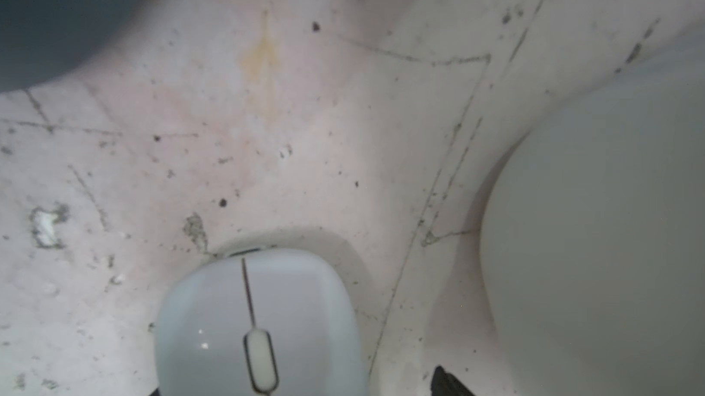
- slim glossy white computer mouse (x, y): (260, 370)
